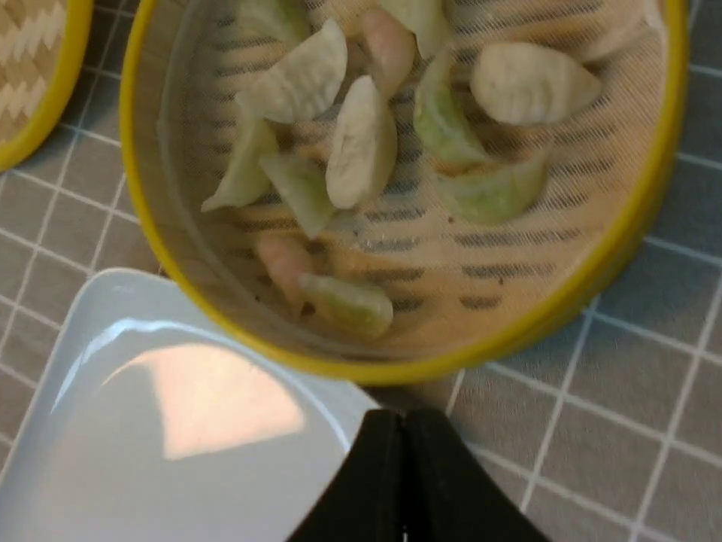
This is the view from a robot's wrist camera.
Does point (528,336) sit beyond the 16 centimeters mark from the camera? yep
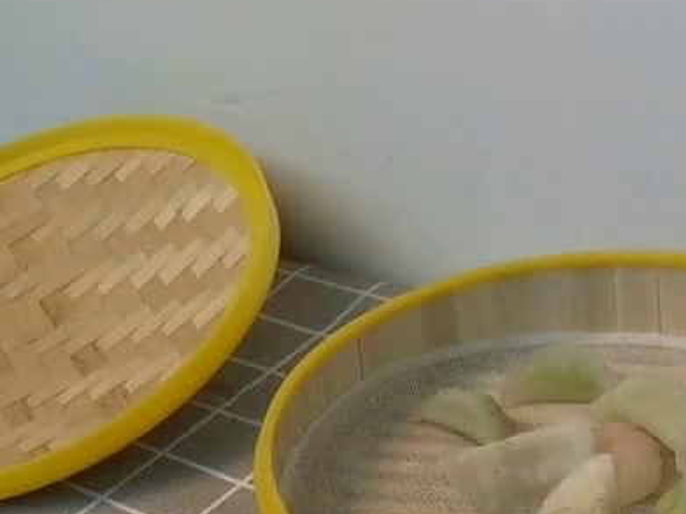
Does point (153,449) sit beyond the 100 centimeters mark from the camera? nope
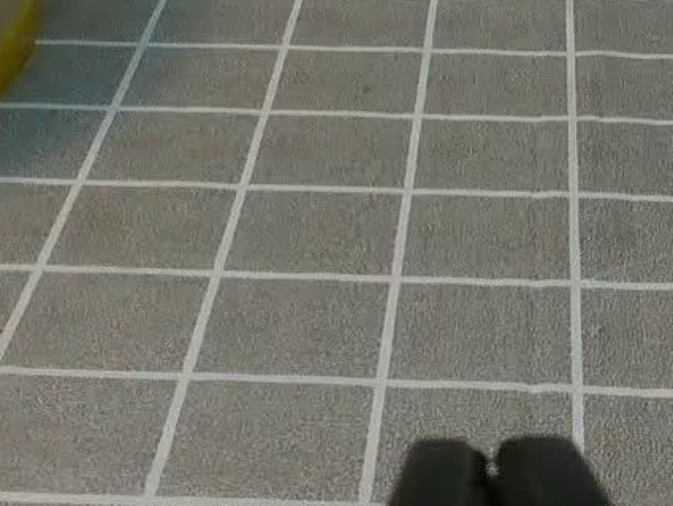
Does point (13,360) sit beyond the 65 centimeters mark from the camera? nope
